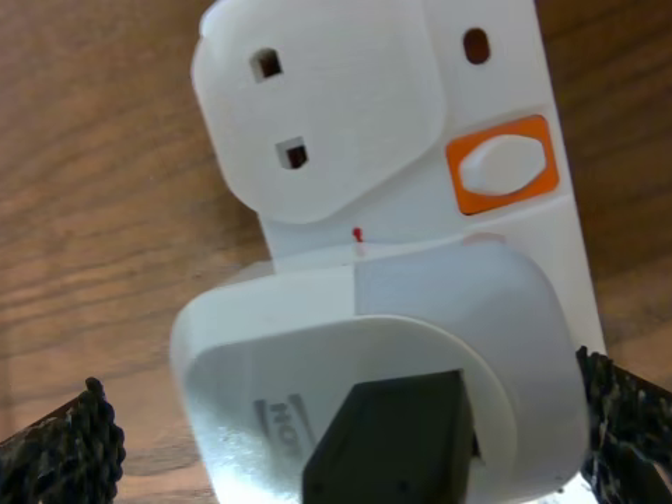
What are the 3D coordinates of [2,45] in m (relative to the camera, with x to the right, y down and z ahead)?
(-0.102, -0.063, 0.134)

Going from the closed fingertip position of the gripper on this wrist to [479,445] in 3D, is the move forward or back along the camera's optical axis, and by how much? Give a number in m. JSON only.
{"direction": "back", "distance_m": 0.027}

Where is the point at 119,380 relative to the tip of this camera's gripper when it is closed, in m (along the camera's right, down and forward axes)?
(-0.072, 0.010, 0.059)

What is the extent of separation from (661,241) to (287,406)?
98 millimetres

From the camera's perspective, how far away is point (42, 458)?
0.073 metres

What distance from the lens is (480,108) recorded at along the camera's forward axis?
0.285 feet

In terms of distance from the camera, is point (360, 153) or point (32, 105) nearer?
point (360, 153)

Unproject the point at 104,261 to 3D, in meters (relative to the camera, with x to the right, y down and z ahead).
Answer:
(-0.075, 0.003, 0.144)

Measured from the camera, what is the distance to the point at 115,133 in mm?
133

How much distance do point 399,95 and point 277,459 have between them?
0.227ft

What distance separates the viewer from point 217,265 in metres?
0.136

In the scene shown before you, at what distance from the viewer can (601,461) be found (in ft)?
0.251

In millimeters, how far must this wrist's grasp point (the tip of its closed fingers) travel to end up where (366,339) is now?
36

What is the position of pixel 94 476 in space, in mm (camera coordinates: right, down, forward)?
(-47, 44, 87)

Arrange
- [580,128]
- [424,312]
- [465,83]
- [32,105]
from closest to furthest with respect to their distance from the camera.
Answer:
[424,312], [465,83], [580,128], [32,105]

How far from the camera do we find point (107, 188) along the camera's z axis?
138 mm

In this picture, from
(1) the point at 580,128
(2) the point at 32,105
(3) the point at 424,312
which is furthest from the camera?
(2) the point at 32,105

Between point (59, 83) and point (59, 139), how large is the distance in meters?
0.017

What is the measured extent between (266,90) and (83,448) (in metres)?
0.078

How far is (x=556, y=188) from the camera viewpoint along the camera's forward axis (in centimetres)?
9.1

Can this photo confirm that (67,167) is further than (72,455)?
Yes

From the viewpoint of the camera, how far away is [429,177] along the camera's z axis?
0.090 meters

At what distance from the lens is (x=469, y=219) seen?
9.2 cm

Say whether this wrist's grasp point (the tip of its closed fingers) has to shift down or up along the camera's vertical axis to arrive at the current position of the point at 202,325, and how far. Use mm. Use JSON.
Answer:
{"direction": "up", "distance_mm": 22}

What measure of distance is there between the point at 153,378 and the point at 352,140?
10.9 cm

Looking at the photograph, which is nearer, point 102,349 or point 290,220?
point 290,220
